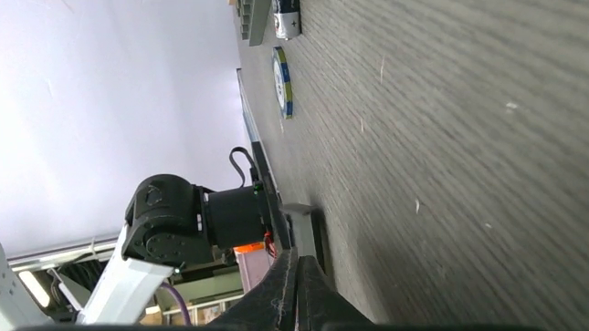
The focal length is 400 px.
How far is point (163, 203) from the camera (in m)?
0.373
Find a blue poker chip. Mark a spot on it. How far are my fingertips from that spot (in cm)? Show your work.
Where the fingertips would meet: at (296, 261), depth ≈ 14.9 cm
Blue poker chip: at (278, 57), depth ≈ 20.7 cm
Ahead = object depth - fingertip depth = 20.7 - 14.9 = 5.8 cm
Right of the fingertips ≈ -1.0 cm
Down from the fingertips ≈ -10.0 cm
Straight-line distance = √(ahead² + right² + down²) = √(5.8² + (-1.0)² + (-10.0)²) = 11.6 cm
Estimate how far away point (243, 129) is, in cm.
69.4
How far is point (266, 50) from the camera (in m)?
0.272
